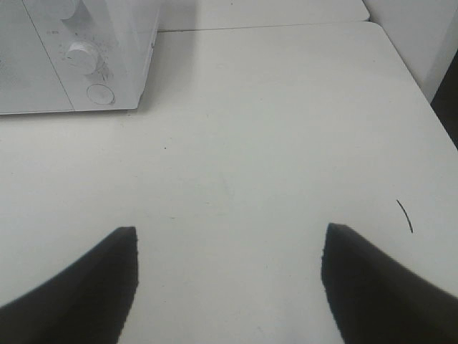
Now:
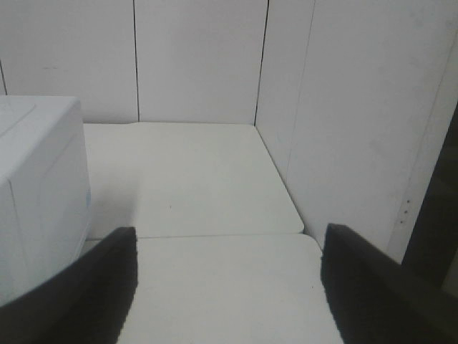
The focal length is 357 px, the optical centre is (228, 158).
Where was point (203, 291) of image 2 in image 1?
[268, 69]
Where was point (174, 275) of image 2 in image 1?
[241, 58]
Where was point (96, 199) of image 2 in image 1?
[160, 0]
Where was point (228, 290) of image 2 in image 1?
[291, 68]
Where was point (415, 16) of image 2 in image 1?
out of view
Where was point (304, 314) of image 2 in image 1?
[363, 84]
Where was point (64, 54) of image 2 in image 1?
out of view
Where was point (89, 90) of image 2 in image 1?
out of view
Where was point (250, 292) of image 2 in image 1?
[312, 69]
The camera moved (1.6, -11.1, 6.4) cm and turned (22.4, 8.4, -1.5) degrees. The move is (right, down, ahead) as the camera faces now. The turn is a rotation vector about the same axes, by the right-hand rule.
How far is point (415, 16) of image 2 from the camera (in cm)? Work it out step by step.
In image 1: out of view, so can't triangulate
Estimated depth ≈ 39.1 cm
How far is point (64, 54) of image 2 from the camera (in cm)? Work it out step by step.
In image 1: out of view, so can't triangulate
Estimated depth ≈ 94.0 cm
